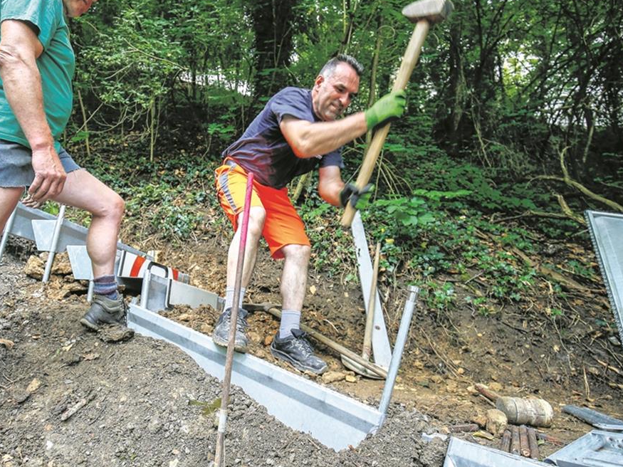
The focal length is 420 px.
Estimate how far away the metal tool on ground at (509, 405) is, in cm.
212.5
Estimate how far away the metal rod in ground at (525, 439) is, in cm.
179.6
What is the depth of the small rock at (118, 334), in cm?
212.3
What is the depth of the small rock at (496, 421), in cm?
193.6
